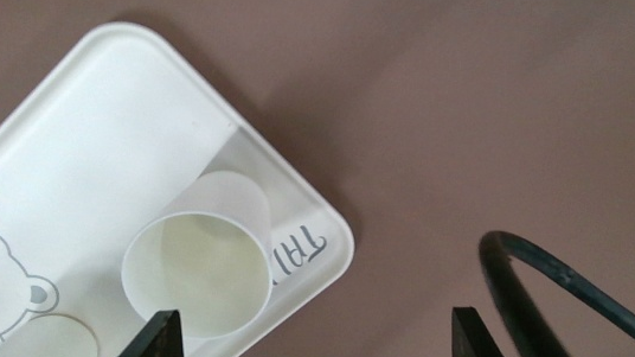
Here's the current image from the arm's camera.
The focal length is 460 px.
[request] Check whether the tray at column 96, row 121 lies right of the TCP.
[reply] no
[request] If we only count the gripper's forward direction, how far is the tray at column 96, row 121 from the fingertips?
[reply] The approach-axis offset between the TCP and the tray at column 96, row 121 is 132 millimeters.
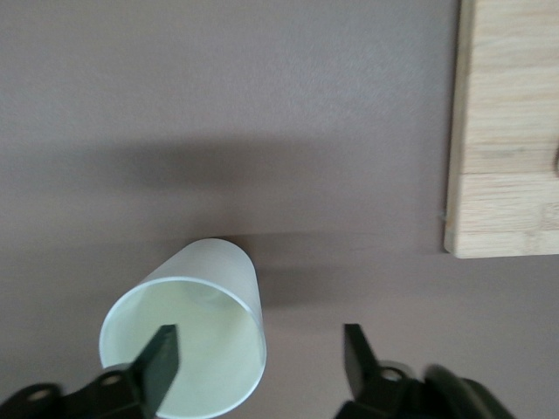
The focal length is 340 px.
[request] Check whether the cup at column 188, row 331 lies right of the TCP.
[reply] no
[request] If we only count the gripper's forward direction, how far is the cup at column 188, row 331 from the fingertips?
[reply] The approach-axis offset between the TCP and the cup at column 188, row 331 is 38 millimeters.
